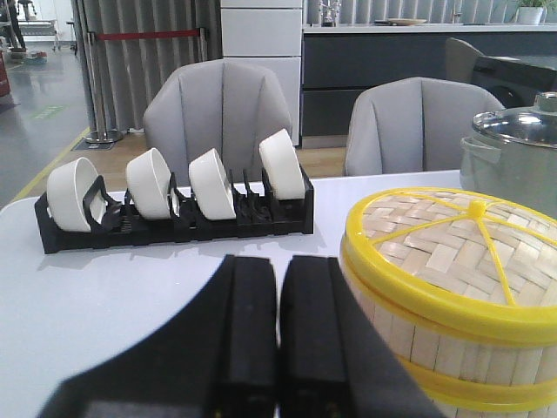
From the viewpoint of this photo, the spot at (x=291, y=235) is 68.0 centimetres away.
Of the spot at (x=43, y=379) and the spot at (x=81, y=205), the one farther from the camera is the spot at (x=81, y=205).
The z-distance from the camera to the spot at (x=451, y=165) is 110.1 centimetres.
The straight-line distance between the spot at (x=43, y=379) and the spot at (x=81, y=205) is 26.1 centimetres.
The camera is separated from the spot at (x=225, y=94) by 148.9 centimetres.
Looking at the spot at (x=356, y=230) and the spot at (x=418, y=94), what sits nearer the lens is the spot at (x=356, y=230).
